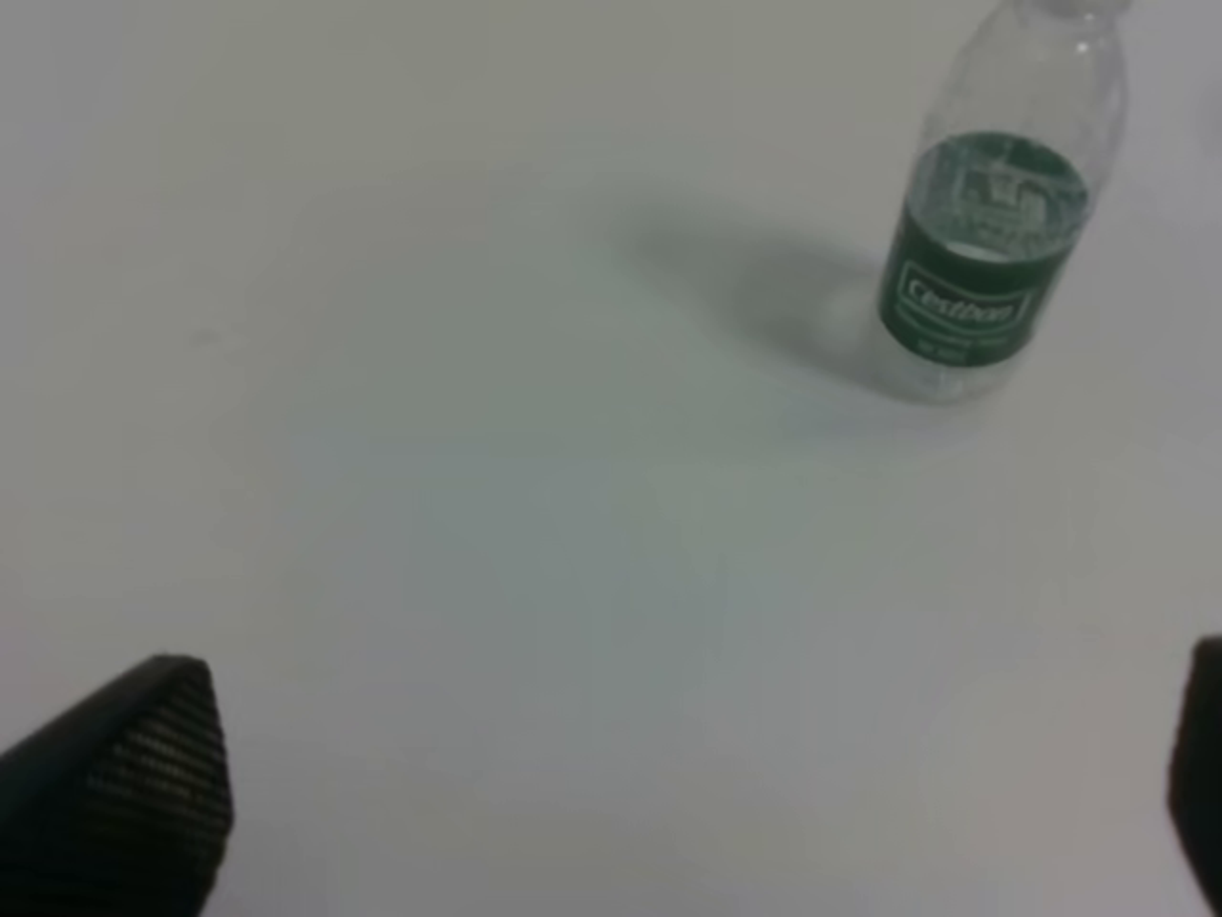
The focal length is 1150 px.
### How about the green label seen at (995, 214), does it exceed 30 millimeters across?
yes

